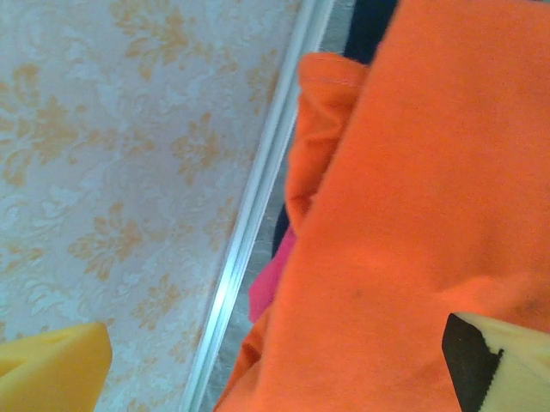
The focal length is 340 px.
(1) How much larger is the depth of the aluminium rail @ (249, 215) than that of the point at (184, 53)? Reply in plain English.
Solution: Approximately 7.7 centimetres.
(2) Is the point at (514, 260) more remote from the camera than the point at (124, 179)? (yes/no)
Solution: no
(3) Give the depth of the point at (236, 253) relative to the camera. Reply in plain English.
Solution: It's roughly 31.4 centimetres from the lens.
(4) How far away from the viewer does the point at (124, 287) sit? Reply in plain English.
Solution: 26.3 centimetres.
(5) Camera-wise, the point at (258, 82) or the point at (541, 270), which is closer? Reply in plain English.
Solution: The point at (541, 270), it seems.
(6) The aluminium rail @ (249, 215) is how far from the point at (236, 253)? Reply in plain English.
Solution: About 4.1 centimetres, straight-line.
